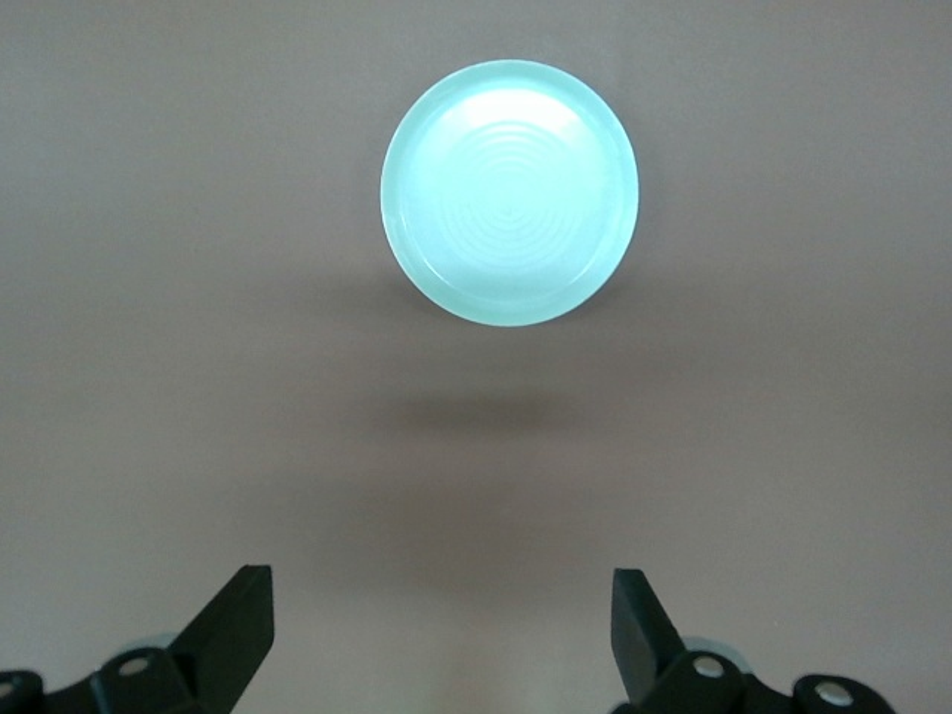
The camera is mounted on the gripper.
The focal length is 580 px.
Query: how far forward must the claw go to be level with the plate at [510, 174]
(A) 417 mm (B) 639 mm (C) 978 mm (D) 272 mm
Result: D
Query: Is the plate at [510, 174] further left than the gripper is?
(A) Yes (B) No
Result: B
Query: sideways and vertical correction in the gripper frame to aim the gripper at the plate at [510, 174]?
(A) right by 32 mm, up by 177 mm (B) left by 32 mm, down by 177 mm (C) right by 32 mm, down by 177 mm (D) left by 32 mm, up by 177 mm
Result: A
